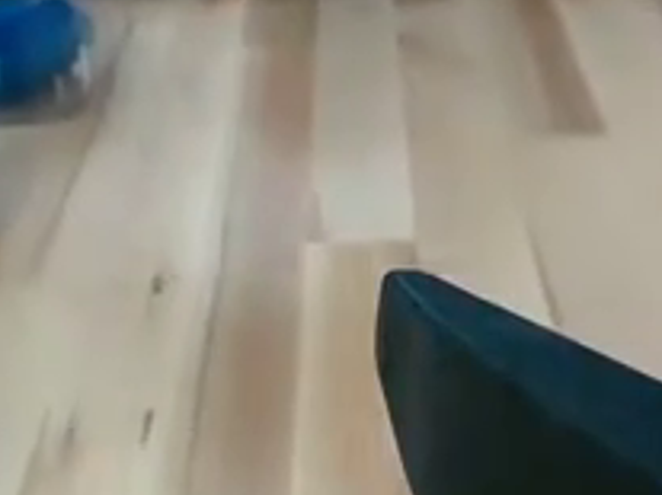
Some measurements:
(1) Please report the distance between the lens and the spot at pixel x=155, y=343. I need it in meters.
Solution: 0.401 meters.
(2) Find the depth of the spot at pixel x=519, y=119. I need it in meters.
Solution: 0.525 meters.
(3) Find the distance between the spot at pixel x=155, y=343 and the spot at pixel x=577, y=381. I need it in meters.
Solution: 0.328 meters.
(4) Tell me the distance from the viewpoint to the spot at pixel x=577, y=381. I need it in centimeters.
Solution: 8.6 centimeters.
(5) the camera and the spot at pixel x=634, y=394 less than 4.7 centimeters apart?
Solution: No.
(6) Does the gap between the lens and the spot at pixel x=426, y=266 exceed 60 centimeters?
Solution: No.
